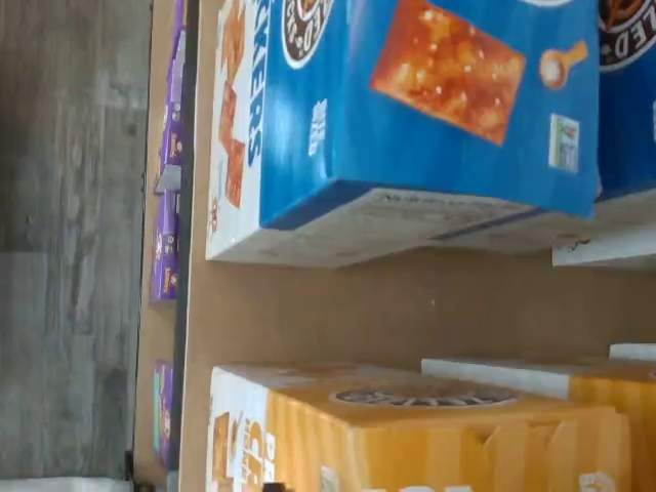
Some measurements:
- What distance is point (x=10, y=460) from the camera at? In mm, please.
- It's about 940 mm away.
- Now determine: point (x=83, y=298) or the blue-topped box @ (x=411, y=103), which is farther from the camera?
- Point (x=83, y=298) lies farther out.
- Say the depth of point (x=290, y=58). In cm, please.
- I'd say 19.0 cm.
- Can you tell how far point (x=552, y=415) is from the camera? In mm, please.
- Roughly 145 mm from the viewpoint.
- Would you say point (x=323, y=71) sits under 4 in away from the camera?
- no
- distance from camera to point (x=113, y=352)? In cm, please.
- Looks like 100.7 cm.
